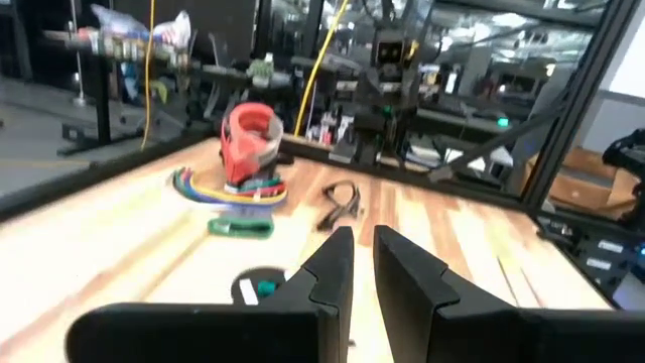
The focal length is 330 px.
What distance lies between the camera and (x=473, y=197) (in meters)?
0.72

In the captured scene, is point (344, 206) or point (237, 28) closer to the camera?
point (344, 206)

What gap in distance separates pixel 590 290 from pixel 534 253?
0.294ft

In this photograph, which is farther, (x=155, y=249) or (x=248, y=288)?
(x=155, y=249)

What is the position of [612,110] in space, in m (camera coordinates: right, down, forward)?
(1.335, -0.347, 1.501)

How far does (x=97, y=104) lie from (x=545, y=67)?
4.29 meters

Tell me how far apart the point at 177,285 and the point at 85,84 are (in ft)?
14.91

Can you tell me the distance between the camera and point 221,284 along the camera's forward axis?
1.088ft

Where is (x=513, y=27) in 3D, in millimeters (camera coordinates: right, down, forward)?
(1929, -1613, 3311)

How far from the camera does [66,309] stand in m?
0.27

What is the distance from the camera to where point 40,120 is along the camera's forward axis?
3020 millimetres

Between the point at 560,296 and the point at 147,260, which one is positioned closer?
the point at 147,260

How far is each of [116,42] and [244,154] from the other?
2.15 metres

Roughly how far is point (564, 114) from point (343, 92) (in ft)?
1.45

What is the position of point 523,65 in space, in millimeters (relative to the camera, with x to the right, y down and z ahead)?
(2084, -1261, 3397)

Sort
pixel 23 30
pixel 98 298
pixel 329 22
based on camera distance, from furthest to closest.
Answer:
pixel 23 30, pixel 329 22, pixel 98 298

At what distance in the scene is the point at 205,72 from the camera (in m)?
2.11

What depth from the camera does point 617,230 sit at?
26.34 inches

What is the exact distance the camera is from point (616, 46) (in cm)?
57.7

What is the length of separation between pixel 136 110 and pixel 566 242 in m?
3.92

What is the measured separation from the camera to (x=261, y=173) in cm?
54.0

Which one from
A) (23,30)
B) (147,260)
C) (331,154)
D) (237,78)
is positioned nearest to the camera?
(147,260)

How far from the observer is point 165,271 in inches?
13.12
